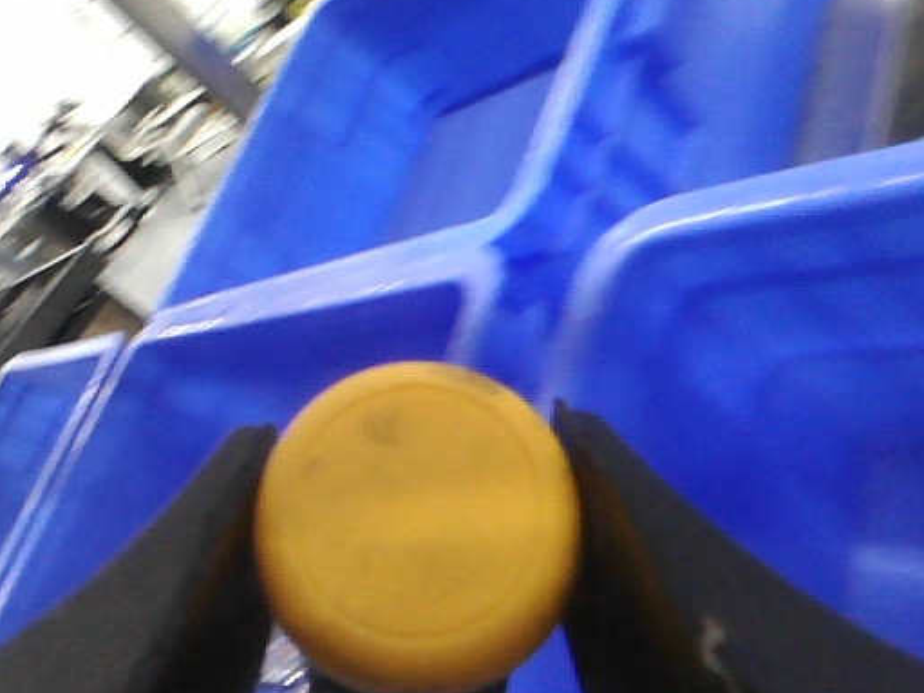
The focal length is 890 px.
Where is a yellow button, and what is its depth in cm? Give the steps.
Pixel: (416, 523)
Edge pixels: (255, 529), (577, 529)
Size in the image = 577 - 255 = 322 px
Real size ~ 3.5 cm
Depth = focal length * real size / size in the image = 890 * 3.5 / 322 = 9.7 cm
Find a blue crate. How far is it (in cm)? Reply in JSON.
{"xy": [581, 49], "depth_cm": 38.9}
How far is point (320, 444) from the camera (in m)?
0.102
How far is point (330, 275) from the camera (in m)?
0.462
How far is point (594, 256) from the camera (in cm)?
30.2
